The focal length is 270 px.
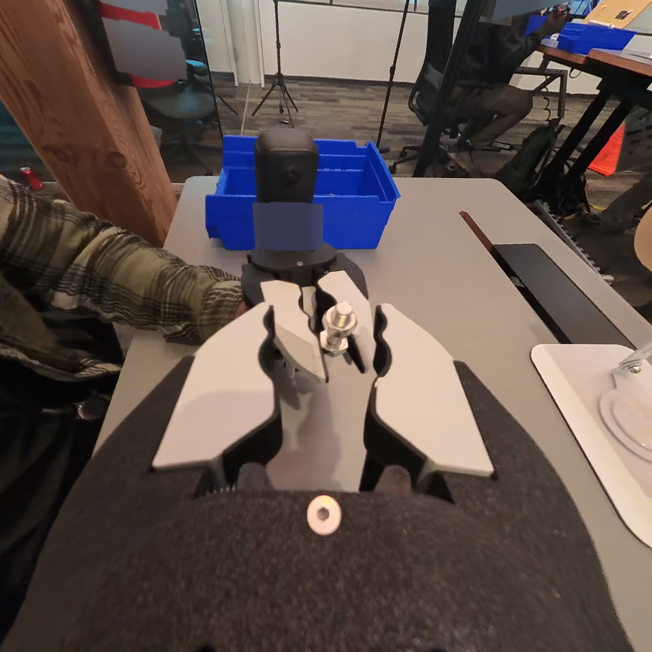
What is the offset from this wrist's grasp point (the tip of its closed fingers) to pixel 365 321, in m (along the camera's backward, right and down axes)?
(-0.033, 0.026, 0.006)

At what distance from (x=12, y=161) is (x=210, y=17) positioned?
2843 mm

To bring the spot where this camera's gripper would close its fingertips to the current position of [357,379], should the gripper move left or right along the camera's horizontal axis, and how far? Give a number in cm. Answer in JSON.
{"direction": "right", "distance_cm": 3.8}

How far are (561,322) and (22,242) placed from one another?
0.68 meters

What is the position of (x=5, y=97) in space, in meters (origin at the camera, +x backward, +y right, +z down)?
(-0.482, -0.566, -0.403)

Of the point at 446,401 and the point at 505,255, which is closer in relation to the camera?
the point at 446,401

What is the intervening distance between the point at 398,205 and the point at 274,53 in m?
4.70

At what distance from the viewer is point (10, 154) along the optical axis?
6.786 feet

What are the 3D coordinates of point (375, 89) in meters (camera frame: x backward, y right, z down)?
(-4.034, 0.729, -3.488)

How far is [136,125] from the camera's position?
1.996 feet

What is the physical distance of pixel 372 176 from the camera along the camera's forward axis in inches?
20.53

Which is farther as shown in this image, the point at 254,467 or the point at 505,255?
the point at 505,255

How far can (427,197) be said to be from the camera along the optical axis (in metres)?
0.62

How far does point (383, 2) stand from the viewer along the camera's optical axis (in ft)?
11.58

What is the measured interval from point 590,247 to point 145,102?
121.40 inches

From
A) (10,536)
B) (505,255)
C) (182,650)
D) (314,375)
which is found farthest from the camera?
(505,255)

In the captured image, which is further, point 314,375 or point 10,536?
point 10,536

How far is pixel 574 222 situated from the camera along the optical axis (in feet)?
6.81

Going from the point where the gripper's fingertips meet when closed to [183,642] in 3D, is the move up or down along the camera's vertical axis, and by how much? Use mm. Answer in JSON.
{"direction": "down", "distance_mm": 51}

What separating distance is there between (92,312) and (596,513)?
1.969 feet

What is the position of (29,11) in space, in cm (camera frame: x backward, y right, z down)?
(-41.3, -44.8, -47.5)

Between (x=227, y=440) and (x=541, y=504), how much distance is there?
6.8 cm

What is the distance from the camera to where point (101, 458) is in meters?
0.06

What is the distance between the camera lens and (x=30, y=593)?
0.04 metres

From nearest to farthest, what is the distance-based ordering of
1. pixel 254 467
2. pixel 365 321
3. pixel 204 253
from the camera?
pixel 254 467, pixel 365 321, pixel 204 253

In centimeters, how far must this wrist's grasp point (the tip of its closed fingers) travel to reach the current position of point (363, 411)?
20.3

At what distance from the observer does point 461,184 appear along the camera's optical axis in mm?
675
